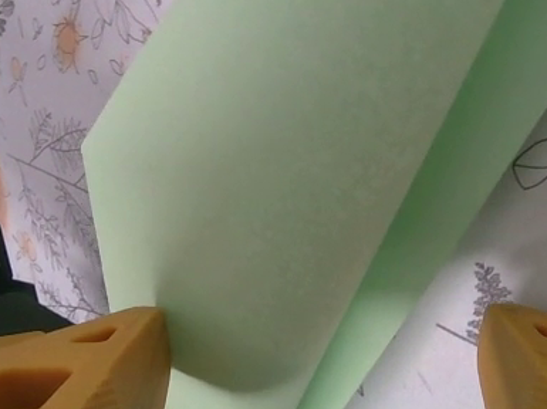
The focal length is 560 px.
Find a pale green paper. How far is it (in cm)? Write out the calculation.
Position in the image: (257, 145)
Endpoints: (166, 19), (425, 152)
Span in the image = √((425 - 166)² + (152 - 19)²) = 291 px
Real span ≈ 4.3 cm
Distance = focal length × real span / span in the image = 560 × 4.3 / 291 = 8.3 cm
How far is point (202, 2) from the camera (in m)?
0.080
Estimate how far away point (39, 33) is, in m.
0.207
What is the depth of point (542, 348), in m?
0.074
